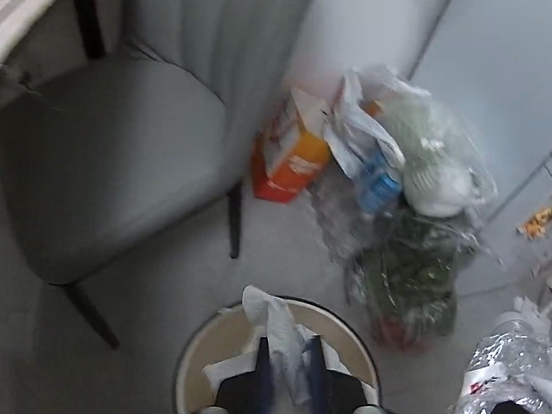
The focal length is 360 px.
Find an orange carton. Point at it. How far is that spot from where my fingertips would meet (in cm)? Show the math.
Where the fingertips would meet: at (286, 351), depth ~ 13.1 cm
Orange carton: at (292, 152), depth ~ 86.0 cm
Forward = object depth - fingertip depth = 86.0 - 13.1 = 72.9 cm
Right of the fingertips ~ 1.3 cm
Down from the fingertips ~ -29.7 cm
Total distance = sqrt(forward**2 + right**2 + down**2) = sqrt(72.9**2 + 1.3**2 + (-29.7)**2) = 78.7 cm
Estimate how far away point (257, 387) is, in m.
0.088
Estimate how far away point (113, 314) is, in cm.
78.3
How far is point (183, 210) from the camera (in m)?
0.487
